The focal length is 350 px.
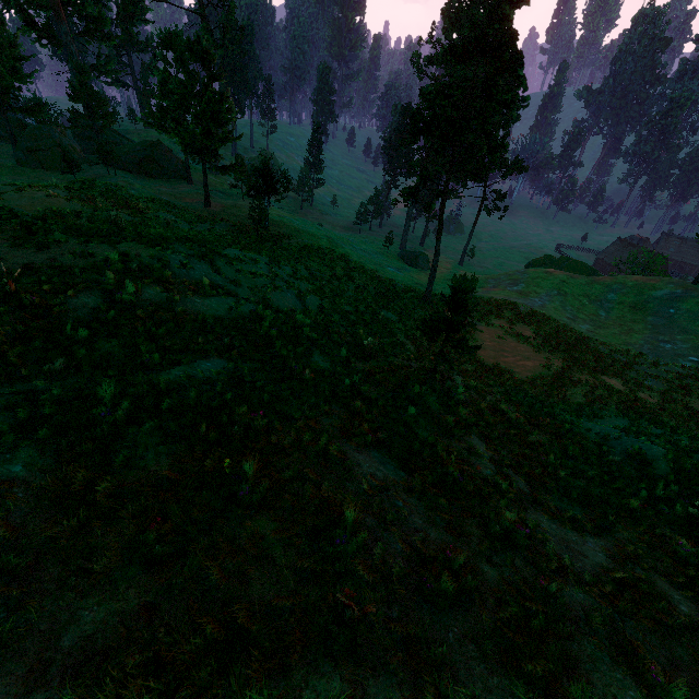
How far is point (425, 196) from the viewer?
7481cm

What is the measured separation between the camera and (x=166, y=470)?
480 centimetres

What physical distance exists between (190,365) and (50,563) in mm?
4141

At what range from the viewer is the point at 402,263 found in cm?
5694

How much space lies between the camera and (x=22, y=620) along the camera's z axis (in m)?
2.88

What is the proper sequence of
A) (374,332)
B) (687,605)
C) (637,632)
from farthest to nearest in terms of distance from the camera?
1. (374,332)
2. (687,605)
3. (637,632)

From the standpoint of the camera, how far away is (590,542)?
659 centimetres

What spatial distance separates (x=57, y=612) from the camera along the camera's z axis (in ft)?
10.1

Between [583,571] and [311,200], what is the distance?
83038 mm

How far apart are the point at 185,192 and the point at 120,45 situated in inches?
2073

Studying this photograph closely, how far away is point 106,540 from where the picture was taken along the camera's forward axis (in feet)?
12.4

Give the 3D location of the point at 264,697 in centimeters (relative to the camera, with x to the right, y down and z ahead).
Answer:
(-64, 265, 266)

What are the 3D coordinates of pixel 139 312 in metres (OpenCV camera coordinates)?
(-5.80, -1.01, 9.65)

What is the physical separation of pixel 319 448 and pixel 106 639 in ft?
11.1

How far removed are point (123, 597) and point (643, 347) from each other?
40.6 meters

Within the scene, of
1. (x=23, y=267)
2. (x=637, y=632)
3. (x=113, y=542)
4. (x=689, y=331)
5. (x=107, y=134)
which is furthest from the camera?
(x=107, y=134)

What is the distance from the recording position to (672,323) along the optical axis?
115ft

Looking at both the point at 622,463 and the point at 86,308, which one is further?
the point at 622,463

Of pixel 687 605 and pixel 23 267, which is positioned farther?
pixel 23 267

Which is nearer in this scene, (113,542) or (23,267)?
(113,542)

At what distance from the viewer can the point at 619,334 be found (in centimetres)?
3456

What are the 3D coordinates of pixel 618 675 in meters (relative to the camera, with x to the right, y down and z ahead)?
(2.88, 3.49, 3.74)

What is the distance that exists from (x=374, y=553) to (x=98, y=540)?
305 centimetres
